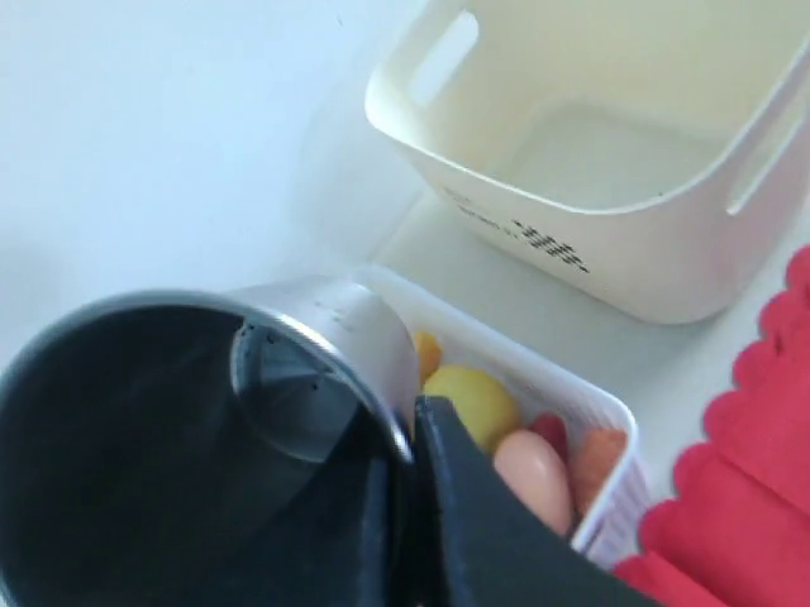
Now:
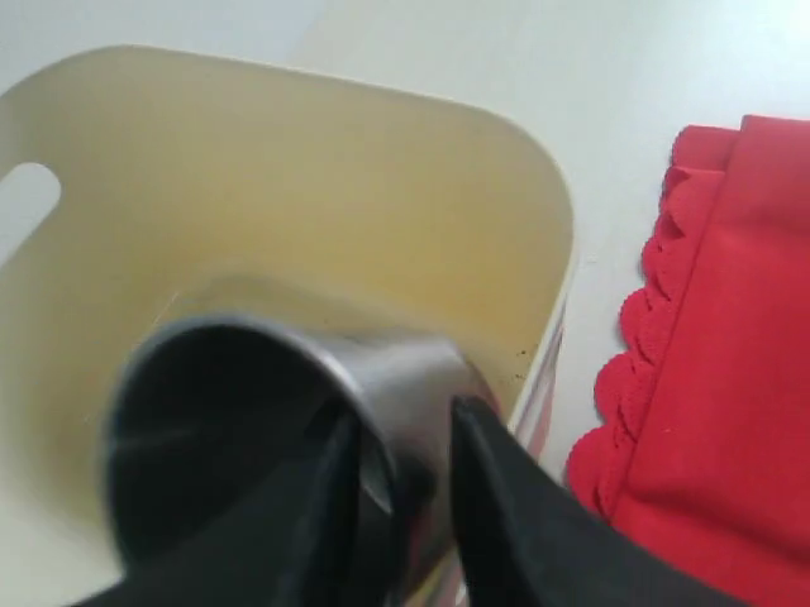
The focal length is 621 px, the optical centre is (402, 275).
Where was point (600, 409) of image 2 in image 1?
out of view
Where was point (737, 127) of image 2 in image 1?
out of view
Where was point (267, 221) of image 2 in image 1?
[605, 60]
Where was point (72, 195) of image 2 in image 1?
[485, 43]
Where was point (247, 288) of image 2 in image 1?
[581, 115]
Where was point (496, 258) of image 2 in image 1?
[783, 63]
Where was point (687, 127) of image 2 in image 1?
out of view
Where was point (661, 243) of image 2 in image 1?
out of view
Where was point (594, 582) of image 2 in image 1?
on the gripper
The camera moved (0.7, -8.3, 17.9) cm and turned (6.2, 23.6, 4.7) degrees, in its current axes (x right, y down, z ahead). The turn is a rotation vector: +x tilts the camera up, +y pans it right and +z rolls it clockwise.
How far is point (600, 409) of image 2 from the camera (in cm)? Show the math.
Same point in image 1: out of view, so can't triangulate
Depth by eye ≈ 27.8 cm
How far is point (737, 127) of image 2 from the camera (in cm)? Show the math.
Same point in image 1: out of view, so can't triangulate
Depth by eye ≈ 35.3 cm
